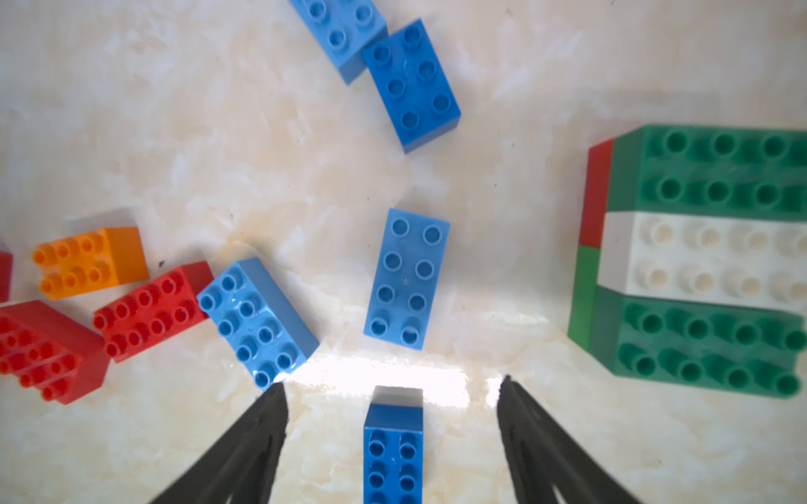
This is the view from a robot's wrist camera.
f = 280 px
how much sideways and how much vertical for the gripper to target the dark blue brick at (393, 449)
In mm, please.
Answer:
Needs 2 millimeters to the left and 64 millimeters down to point at the dark blue brick at (393, 449).
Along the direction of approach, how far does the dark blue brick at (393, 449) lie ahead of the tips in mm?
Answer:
About 23 millimeters.
